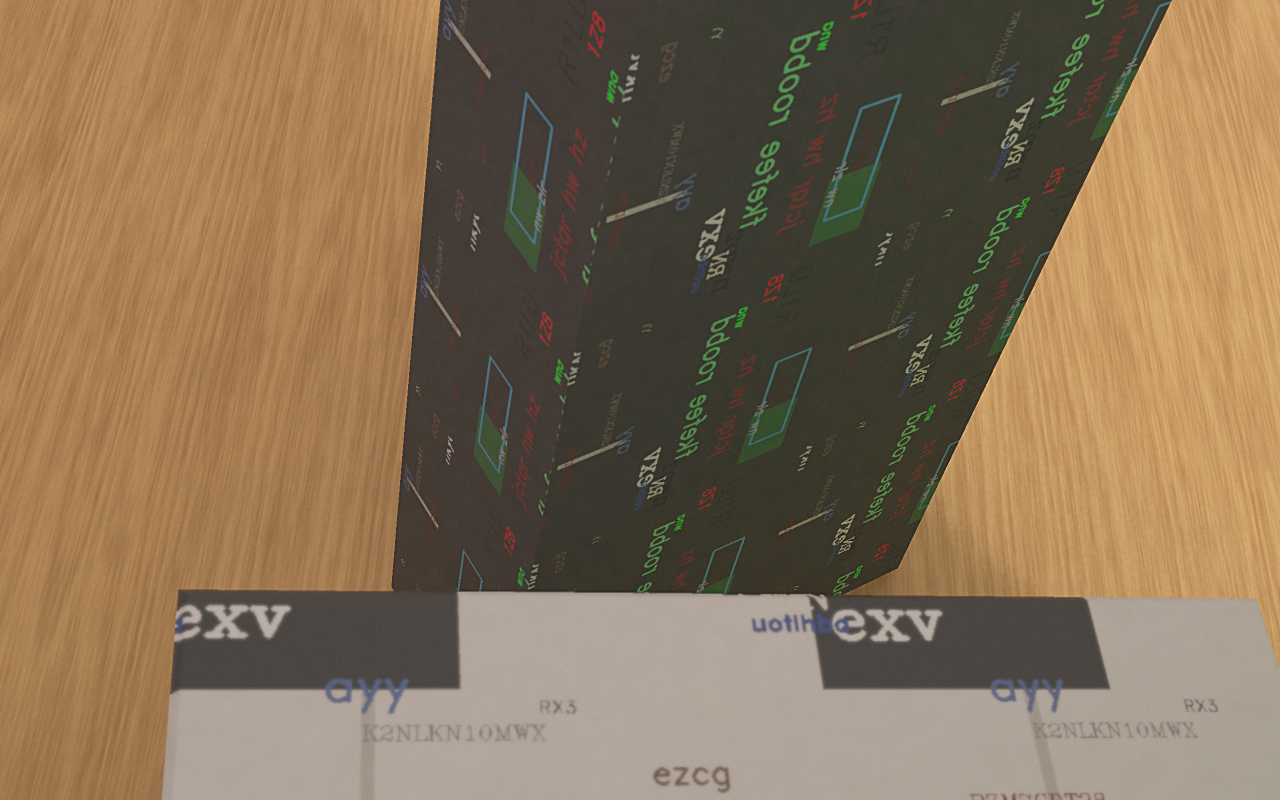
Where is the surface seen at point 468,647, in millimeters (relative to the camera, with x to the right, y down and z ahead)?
(-13, 19, 146)

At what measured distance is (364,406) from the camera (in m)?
0.37

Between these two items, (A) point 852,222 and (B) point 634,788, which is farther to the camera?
(A) point 852,222

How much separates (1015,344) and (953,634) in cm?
25.6

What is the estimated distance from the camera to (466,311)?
261 mm

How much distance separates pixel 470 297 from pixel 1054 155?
85 mm

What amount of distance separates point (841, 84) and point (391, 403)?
0.17 metres

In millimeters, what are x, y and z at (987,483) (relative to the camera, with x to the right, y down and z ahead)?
(70, 17, 378)

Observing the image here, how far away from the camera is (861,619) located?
0.503 ft

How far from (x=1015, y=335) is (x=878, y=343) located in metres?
0.13

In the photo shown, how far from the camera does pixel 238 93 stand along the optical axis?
16.26 inches

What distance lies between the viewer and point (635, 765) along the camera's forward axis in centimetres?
14.2

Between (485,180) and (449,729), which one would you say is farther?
(485,180)

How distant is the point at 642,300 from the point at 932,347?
0.242 feet

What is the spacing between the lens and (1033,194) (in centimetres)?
27.0

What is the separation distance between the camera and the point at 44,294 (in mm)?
371

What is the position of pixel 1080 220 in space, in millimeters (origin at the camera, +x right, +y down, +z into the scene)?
(101, -41, 428)

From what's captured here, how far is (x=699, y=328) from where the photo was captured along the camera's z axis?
0.810 feet

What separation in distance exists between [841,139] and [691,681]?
10.1 cm

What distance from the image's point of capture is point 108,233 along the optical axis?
38.3cm
